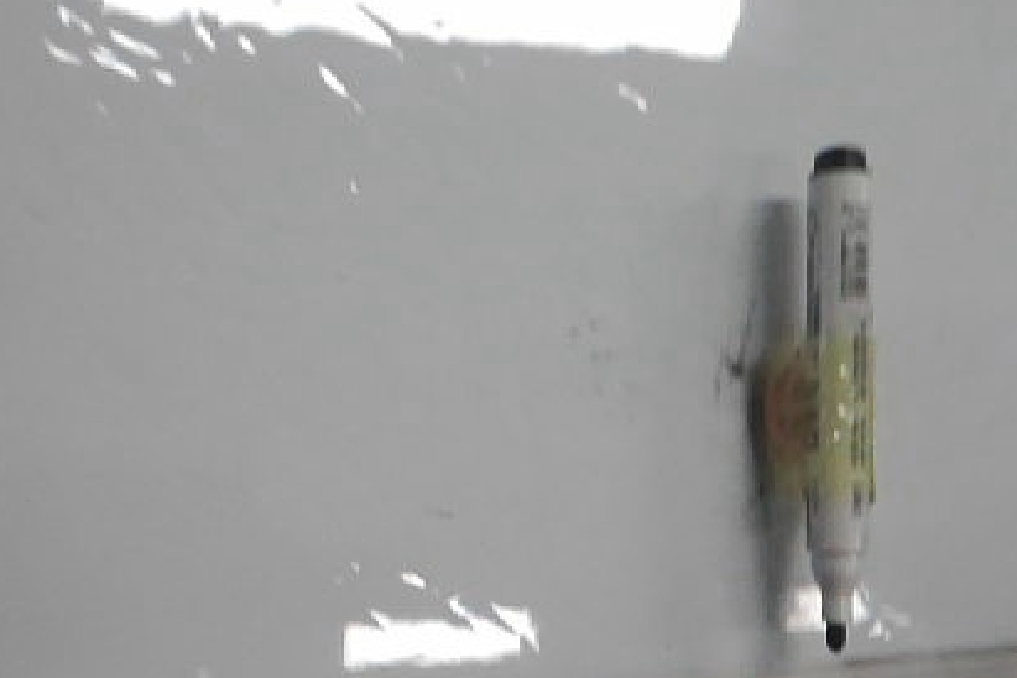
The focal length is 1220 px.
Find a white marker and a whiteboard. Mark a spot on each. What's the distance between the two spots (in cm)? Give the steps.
White marker: at (842, 488), depth ~ 30.2 cm
Whiteboard: at (248, 303), depth ~ 27.3 cm
Offset in the image plane ~ 14.7 cm
Depth offset = 30.2 - 27.3 = 2.9 cm
Distance = sqrt(offset in the image plane**2 + depth offset**2) = sqrt(14.7**2 + 2.9**2) = 15.0 cm
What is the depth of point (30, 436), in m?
0.26
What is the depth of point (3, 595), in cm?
25.3
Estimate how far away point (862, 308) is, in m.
0.30
